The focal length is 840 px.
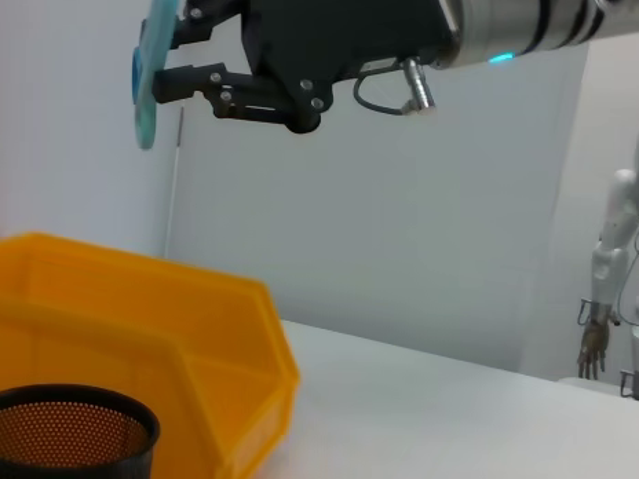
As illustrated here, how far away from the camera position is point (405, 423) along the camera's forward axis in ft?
2.202

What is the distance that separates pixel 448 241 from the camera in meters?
0.868

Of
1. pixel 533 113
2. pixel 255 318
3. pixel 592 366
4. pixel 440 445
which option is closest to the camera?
pixel 255 318

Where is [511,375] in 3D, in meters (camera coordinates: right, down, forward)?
(0.185, 0.131, 0.824)

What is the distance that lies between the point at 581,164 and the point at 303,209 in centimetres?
201.7

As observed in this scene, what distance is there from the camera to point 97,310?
58.2cm

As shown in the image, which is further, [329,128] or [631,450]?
[329,128]

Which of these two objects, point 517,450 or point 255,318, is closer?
point 255,318

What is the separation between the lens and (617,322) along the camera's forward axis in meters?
2.391

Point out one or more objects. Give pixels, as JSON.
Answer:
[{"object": "blue scissors", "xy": [156, 61]}]

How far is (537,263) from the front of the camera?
0.857m

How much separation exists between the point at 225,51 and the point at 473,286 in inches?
13.89

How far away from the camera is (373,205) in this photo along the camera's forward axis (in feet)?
2.871

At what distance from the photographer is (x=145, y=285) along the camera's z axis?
0.572 meters

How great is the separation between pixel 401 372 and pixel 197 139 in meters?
0.330

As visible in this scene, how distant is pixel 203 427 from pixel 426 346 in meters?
0.492

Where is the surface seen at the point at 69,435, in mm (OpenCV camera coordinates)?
(-117, 92, 391)

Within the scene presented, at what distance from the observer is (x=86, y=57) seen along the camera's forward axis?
2.175 ft
